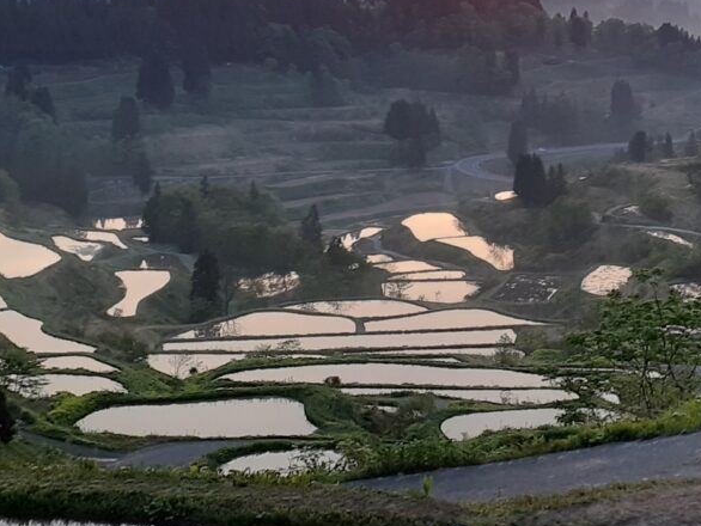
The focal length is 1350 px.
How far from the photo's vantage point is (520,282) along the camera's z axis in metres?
77.3

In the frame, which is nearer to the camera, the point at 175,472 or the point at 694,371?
the point at 175,472

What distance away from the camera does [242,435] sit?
24.2m

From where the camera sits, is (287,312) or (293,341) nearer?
(293,341)

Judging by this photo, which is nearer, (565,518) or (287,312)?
(565,518)

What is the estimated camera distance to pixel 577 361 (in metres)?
31.5

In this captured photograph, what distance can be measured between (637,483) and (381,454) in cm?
338

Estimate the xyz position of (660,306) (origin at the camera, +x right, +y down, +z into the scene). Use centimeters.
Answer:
(524, 74, 2260)

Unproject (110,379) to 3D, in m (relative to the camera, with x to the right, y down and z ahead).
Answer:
(-6.21, 3.01, 35.79)

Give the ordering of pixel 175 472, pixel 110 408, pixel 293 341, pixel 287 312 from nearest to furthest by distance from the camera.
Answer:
pixel 175 472 < pixel 110 408 < pixel 293 341 < pixel 287 312

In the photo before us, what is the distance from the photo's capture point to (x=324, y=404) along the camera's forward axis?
1032 inches

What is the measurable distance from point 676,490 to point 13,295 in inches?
2007

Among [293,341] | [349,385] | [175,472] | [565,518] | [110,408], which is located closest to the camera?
[565,518]

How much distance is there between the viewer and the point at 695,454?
43.5 feet

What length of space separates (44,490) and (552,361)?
1034 inches

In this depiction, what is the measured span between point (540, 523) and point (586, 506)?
0.48 metres

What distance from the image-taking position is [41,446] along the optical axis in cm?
2359

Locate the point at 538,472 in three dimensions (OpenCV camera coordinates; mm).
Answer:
(1871, 2078, 13449)

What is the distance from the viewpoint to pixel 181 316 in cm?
6934

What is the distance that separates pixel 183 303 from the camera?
71568mm

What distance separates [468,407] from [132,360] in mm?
17612

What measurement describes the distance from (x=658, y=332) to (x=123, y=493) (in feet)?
42.7

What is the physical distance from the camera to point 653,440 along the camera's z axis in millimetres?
14238
